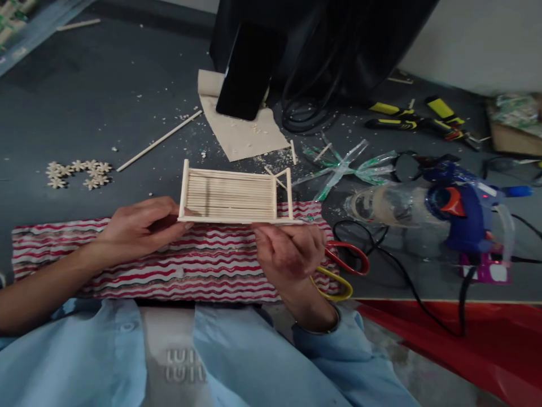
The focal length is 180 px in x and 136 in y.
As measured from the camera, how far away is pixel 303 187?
0.34m

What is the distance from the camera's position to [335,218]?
0.36m

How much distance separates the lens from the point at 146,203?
171mm

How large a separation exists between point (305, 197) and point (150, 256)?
0.28 metres

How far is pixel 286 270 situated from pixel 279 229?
0.06 m

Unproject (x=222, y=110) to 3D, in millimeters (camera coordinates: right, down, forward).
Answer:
(-81, -209, 292)

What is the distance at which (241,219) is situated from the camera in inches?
9.23

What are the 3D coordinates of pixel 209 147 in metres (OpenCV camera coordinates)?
(-0.100, -0.122, 0.279)

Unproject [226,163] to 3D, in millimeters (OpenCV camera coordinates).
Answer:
(-74, -88, 289)

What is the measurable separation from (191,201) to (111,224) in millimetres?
98

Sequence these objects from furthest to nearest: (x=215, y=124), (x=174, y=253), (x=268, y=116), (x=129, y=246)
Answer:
1. (x=268, y=116)
2. (x=215, y=124)
3. (x=174, y=253)
4. (x=129, y=246)

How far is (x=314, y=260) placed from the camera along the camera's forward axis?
215 mm

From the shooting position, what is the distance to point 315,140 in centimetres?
37.1

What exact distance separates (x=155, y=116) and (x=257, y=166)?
0.20 meters

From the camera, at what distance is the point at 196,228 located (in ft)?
0.79

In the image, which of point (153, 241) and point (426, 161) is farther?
point (426, 161)

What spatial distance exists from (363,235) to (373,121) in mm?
289

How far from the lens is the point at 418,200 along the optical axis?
281mm

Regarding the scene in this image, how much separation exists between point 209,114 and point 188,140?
7.3cm

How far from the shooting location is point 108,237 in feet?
0.48

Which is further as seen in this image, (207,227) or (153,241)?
(207,227)

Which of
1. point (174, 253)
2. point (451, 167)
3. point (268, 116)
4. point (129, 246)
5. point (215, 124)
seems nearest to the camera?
point (129, 246)

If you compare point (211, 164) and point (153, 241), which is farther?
point (211, 164)
